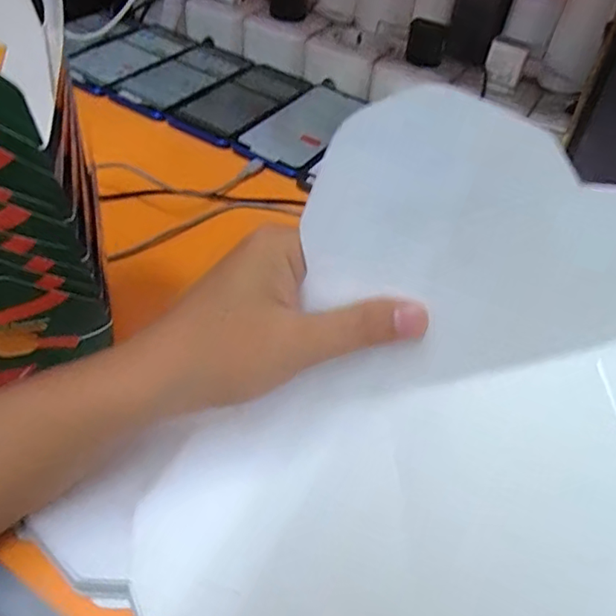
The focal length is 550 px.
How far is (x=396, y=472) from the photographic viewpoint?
225 mm

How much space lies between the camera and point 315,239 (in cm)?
20.6

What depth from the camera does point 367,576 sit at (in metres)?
0.215

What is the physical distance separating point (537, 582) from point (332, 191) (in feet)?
0.515

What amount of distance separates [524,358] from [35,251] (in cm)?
19.4

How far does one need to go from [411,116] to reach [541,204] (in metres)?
0.054

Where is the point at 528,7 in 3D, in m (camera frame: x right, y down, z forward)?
(0.224, -0.306, 0.558)

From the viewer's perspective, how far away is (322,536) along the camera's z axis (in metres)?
0.225

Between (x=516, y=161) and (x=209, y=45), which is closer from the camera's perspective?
(x=516, y=161)

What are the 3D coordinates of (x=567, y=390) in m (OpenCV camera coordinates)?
(0.098, 0.031, 0.207)

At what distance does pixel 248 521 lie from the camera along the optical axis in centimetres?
23.3

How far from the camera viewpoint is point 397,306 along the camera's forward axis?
210 millimetres

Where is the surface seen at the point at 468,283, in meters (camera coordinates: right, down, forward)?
(0.061, -0.010, 0.210)

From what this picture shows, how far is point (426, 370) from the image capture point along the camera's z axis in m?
0.228

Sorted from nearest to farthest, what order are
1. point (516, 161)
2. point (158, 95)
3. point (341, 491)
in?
point (516, 161), point (341, 491), point (158, 95)

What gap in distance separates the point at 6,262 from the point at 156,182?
0.236 m

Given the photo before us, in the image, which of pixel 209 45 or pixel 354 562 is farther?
pixel 209 45

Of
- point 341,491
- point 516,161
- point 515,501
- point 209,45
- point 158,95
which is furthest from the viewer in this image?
point 209,45

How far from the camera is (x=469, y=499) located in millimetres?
213

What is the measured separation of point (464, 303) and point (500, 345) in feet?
0.073

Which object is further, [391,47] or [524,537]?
[391,47]

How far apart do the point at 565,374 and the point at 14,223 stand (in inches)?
8.33

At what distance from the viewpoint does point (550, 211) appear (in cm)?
18.8
